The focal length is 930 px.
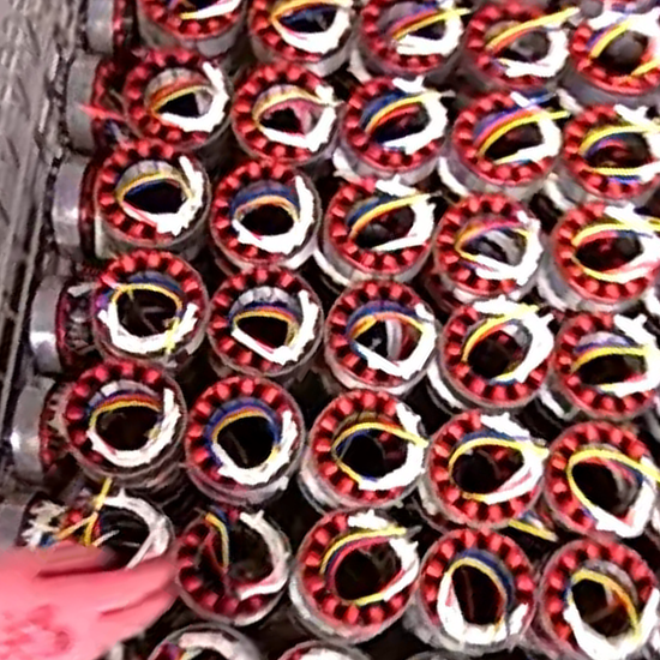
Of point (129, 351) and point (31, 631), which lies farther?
point (129, 351)

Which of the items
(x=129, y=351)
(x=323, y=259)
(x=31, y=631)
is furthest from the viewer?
(x=323, y=259)

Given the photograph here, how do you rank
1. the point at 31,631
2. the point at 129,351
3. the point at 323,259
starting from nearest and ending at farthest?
the point at 31,631, the point at 129,351, the point at 323,259

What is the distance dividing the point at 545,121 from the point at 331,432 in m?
0.302

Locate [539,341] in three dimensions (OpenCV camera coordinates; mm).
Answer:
(159, 9, 706)

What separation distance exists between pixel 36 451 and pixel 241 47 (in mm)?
397

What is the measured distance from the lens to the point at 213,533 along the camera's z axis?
2.328 feet

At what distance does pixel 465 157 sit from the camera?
752mm

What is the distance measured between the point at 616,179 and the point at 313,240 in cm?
24.5

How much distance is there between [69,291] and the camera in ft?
2.466

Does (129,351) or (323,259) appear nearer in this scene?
(129,351)

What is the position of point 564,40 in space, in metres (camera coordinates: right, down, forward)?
(0.194, -0.239, 0.782)

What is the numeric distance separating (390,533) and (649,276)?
290mm

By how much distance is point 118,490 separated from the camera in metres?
0.711

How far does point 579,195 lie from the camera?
2.493ft

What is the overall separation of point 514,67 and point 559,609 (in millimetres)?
431

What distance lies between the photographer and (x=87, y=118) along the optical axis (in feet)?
2.598

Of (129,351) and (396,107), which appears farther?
(396,107)

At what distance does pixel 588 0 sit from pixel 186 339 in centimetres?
44.2

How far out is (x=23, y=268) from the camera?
0.743m

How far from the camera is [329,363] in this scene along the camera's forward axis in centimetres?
71.3

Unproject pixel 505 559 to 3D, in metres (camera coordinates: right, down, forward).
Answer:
(0.130, 0.170, 0.680)

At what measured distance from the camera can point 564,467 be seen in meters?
0.703
